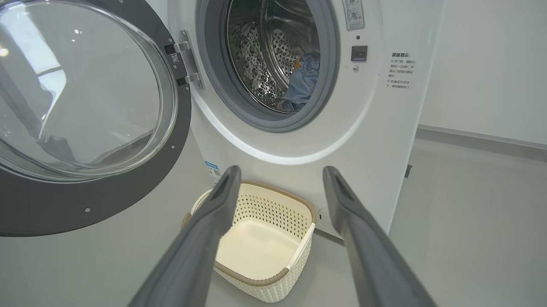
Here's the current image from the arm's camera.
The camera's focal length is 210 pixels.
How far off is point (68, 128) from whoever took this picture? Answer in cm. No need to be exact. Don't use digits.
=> Thirty-three centimetres.
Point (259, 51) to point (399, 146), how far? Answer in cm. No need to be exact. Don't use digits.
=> Fifty-two centimetres.
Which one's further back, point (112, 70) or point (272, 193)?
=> Point (272, 193).
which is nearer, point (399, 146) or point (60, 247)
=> Point (399, 146).
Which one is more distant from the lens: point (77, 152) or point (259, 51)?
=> Point (259, 51).
